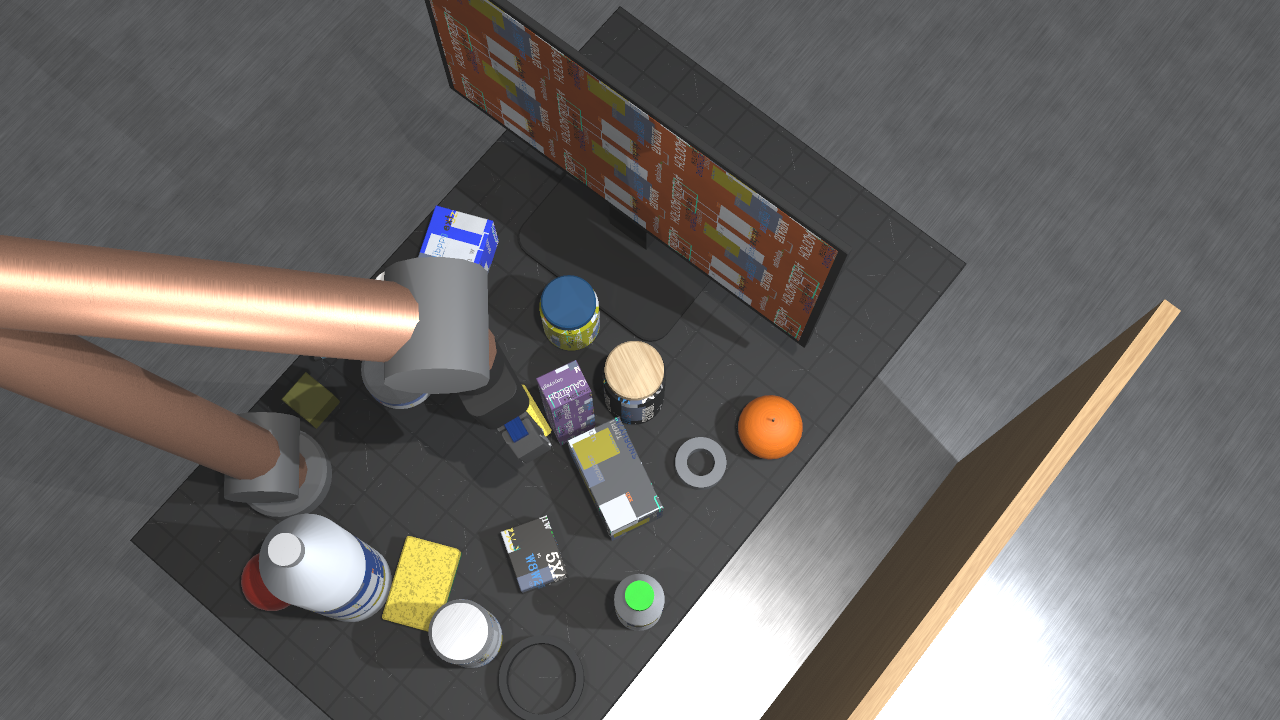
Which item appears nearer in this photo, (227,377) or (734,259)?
(734,259)

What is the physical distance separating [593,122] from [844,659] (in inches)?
30.12

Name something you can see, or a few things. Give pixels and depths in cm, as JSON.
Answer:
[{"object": "jar", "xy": [634, 382], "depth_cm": 146.4}]

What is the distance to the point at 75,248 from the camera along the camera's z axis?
879 mm

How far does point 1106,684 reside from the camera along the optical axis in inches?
87.45

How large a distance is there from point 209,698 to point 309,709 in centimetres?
16.4

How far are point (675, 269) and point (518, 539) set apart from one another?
0.37 m

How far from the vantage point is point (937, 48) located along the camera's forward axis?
98.83 inches

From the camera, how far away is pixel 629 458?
1500 millimetres

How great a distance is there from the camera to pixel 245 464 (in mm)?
1367

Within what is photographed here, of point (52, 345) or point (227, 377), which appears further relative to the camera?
point (227, 377)

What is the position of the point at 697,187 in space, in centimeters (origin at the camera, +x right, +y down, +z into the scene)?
(5.5, -16.6, 130.9)

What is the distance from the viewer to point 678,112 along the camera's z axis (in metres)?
1.69

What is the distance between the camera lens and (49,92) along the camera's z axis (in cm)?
247.9

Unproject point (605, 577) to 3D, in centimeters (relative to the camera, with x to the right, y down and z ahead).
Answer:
(-3.9, 24.6, 154.0)

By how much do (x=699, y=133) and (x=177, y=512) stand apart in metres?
0.76

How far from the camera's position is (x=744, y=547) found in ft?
7.46

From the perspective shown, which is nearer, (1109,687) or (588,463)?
(588,463)
